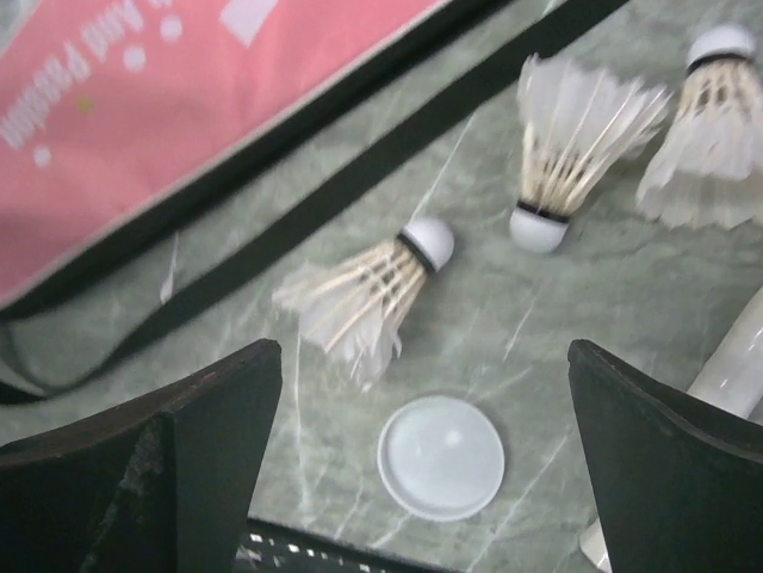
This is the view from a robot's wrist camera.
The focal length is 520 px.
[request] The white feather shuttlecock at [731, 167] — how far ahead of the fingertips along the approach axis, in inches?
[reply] 3.0 in
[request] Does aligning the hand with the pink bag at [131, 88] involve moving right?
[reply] no
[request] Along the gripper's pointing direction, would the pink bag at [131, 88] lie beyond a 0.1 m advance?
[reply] yes
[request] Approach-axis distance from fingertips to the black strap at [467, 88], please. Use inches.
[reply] 6.4 in
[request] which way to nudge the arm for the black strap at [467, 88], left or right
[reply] right
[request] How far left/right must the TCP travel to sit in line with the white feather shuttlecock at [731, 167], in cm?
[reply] right 11.4 cm
